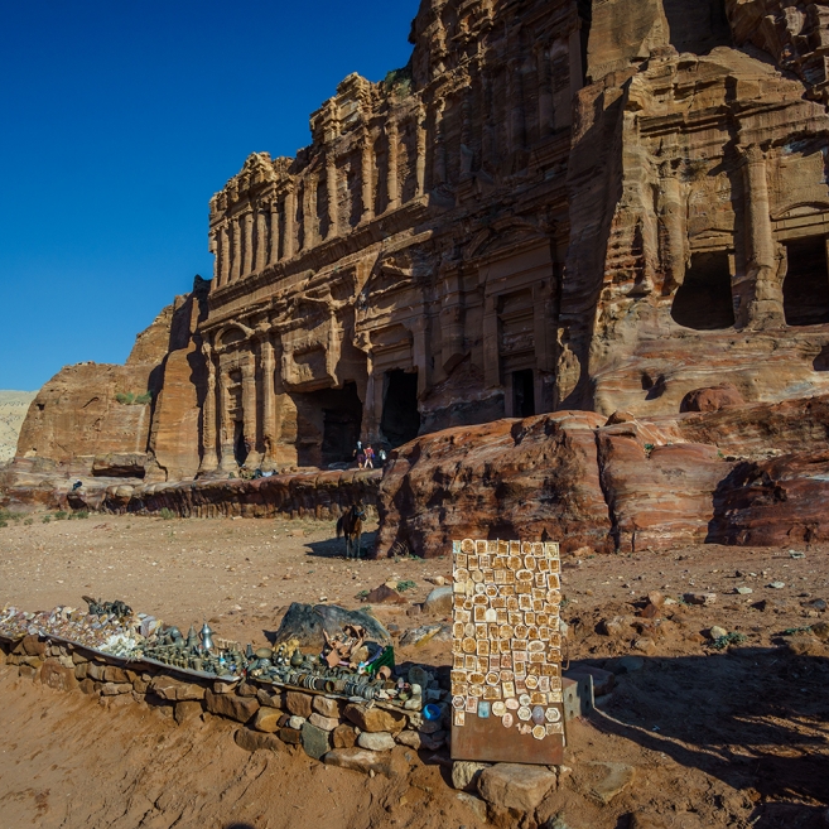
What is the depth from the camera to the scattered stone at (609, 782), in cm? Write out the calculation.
Edge pixels: (590, 765), (632, 766)
Physical size across the view ≈ 25.5 cm
Size in pixels = √((632 − 590)² + (766 − 765)²) = 42 px
Focal length ≈ 690 px
Depth = focal length × physical size ÷ size in pixels = 690 × 25.5 ÷ 42 = 418.9 cm
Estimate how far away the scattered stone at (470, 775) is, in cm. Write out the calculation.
Edge pixels: (452, 766), (490, 765)
Physical size across the view ≈ 24.5 cm
Size in pixels = √((490 − 452)² + (766 − 765)²) = 38 px
Depth = focal length × physical size ÷ size in pixels = 690 × 24.5 ÷ 38 = 444.9 cm
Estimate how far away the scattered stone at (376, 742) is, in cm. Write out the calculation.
Edge pixels: (356, 742), (395, 742)
Physical size across the view ≈ 28.3 cm
Size in pixels = 395 − 356 = 39 px
Depth = focal length × physical size ÷ size in pixels = 690 × 28.3 ÷ 39 = 500.7 cm
